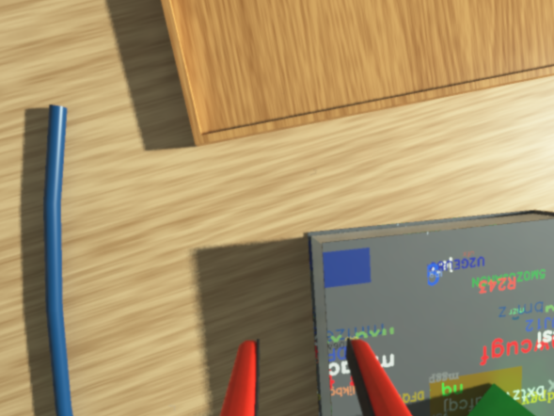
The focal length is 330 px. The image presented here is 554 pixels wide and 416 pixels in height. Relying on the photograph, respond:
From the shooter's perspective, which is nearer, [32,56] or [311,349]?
[32,56]

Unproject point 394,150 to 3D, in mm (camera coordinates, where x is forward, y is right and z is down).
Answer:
(167, 59, -29)

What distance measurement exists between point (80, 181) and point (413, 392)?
0.584ft

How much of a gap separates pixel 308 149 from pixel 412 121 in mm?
55

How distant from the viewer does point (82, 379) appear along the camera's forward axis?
15.7 cm

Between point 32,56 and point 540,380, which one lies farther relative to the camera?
point 540,380

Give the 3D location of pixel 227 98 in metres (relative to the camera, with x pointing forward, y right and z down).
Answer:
(0.150, -0.022, -0.049)

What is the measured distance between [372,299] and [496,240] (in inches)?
2.45

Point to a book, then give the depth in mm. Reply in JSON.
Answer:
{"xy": [449, 316], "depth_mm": 151}

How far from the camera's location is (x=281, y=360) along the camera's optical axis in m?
0.170

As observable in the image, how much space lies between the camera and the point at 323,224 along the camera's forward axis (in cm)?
16.6

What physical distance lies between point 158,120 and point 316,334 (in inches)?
5.08

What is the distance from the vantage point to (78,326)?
154mm

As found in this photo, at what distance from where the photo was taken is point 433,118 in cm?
16.8

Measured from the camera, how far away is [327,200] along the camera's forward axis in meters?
0.165

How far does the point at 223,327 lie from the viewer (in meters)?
0.164

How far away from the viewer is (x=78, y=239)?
0.493 feet
